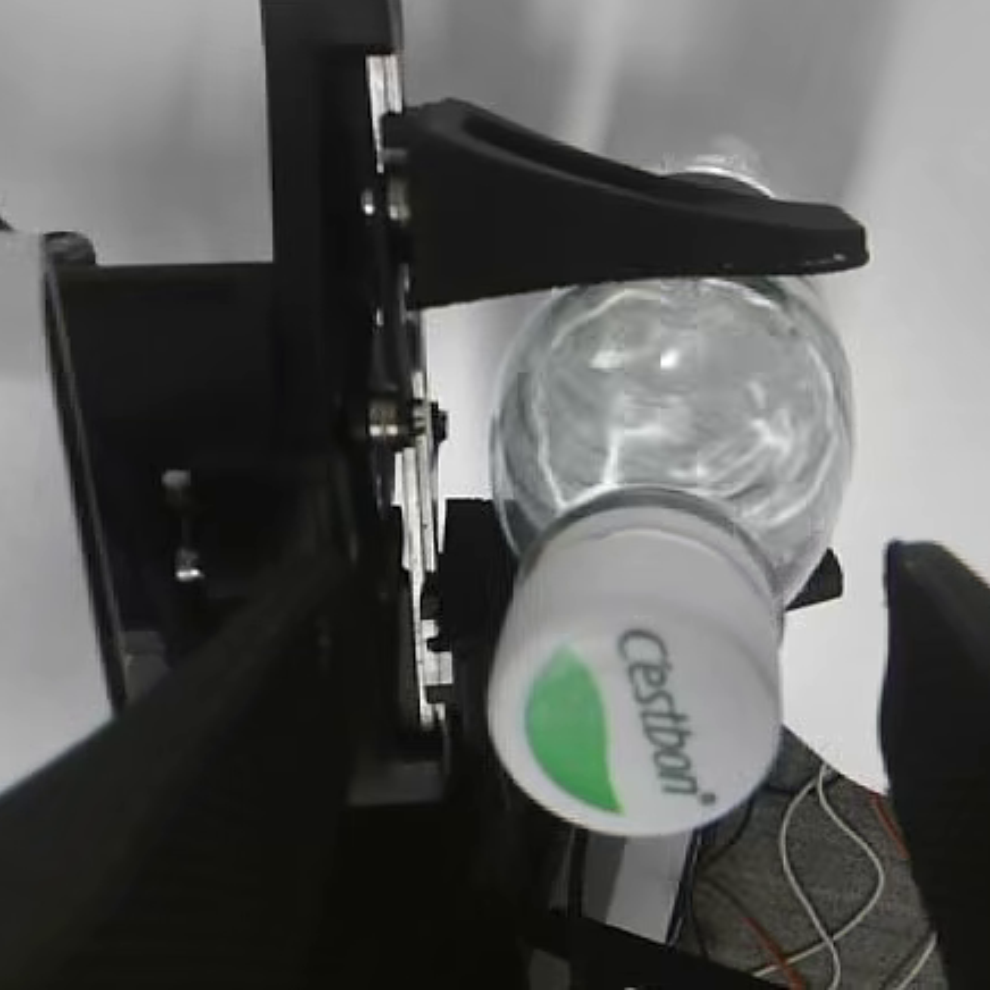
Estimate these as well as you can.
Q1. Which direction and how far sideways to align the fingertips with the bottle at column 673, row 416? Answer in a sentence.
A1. Measured sideways from the fingers, the position of the bottle at column 673, row 416 is 0.008 m right.

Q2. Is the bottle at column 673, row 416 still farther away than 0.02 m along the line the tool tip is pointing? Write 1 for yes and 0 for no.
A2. 1

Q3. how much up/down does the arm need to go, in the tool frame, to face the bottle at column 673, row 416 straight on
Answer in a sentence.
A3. Relative to where the jaws point in the wrist view, the bottle at column 673, row 416 is 0.007 m up.

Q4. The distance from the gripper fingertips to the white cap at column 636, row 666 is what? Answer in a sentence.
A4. The Euclidean distance from the gripper fingertips to the white cap at column 636, row 666 is 0.011 m.

